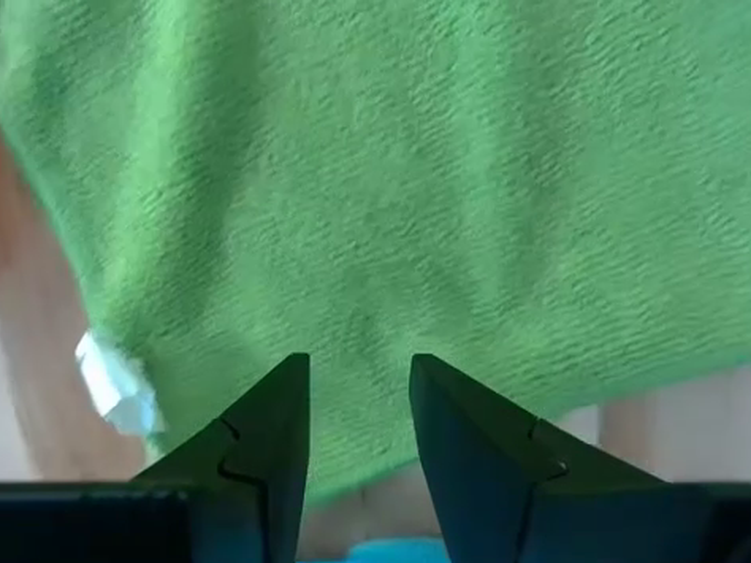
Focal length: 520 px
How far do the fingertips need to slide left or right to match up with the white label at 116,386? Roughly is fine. left by 7 cm
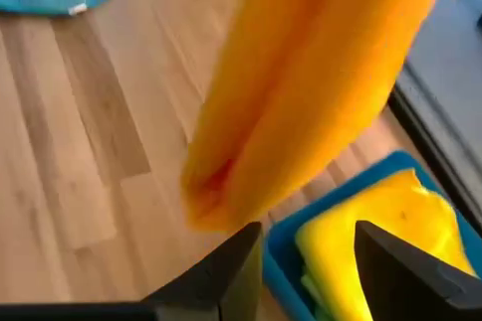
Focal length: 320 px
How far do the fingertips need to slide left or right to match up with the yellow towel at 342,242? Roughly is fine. right by 4 cm
